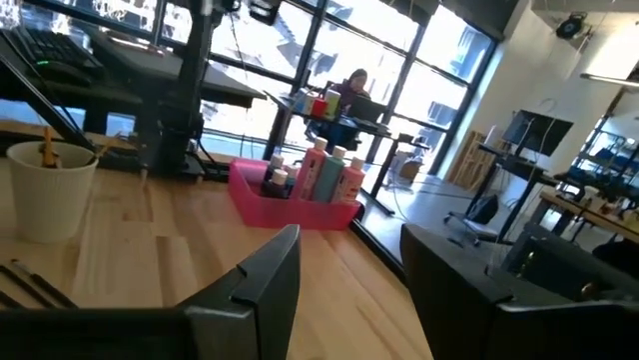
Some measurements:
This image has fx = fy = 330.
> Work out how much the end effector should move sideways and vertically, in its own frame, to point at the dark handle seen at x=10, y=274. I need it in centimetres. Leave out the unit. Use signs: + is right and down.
(-34.9, 16.0)
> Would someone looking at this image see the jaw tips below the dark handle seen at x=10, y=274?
no
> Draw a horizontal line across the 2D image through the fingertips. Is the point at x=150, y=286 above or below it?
below
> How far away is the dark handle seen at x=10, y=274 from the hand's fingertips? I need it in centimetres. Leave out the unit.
42.9
